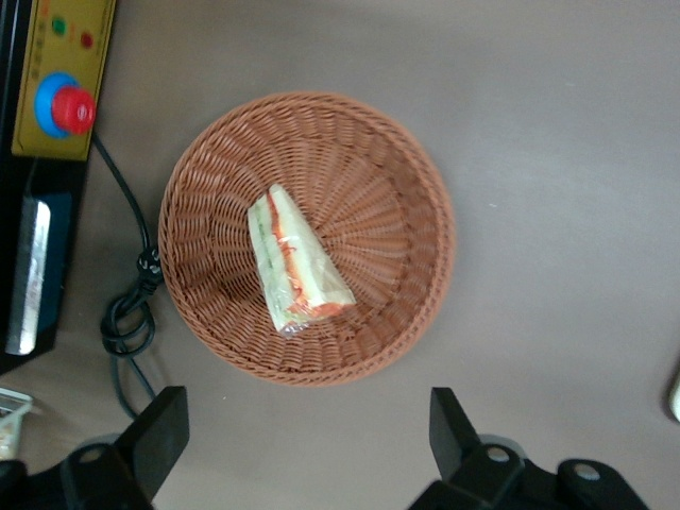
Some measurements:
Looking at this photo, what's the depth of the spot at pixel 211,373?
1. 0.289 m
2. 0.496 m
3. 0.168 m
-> 2. 0.496 m
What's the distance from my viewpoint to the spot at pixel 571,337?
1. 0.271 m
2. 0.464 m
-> 2. 0.464 m
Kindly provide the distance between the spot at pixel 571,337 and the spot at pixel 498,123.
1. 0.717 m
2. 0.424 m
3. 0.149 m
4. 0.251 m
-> 4. 0.251 m
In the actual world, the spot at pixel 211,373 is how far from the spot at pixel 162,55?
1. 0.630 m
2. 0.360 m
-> 2. 0.360 m
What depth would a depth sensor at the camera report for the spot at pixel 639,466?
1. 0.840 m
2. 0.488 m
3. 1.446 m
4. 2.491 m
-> 2. 0.488 m
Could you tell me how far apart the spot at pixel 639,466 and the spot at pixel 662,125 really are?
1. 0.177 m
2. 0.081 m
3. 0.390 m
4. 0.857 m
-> 3. 0.390 m
